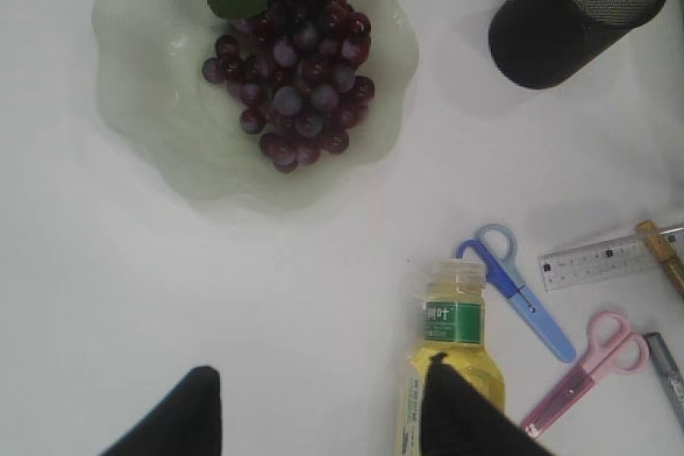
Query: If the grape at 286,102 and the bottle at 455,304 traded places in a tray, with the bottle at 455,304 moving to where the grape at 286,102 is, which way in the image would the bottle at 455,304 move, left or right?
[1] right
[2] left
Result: [2]
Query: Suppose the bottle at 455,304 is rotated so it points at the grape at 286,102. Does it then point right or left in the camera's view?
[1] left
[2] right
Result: [1]
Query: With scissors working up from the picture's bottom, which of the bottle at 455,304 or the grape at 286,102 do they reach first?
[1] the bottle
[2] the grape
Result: [1]
